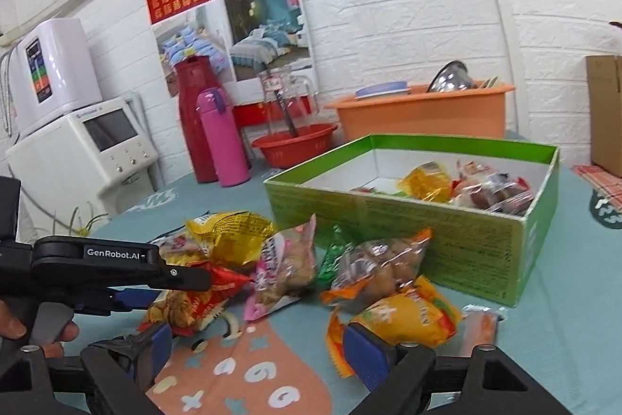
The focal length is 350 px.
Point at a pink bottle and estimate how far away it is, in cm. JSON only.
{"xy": [221, 141], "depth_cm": 65.6}
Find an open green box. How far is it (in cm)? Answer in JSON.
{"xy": [398, 221], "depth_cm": 25.5}
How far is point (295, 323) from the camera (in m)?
0.263
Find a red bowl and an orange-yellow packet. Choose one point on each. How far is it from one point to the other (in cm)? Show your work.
Red bowl: at (294, 143), depth ≈ 65.0 cm
Orange-yellow packet: at (408, 315), depth ≈ 18.3 cm
Difference across the image ≈ 22.5 cm
Depth difference = 65.0 − 18.3 = 46.7 cm
Straight-line distance = √(difference across the image² + depth difference²) = √(22.5² + 46.7²) = 51.8 cm
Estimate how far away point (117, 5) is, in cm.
78.4
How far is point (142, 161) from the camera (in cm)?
90.3
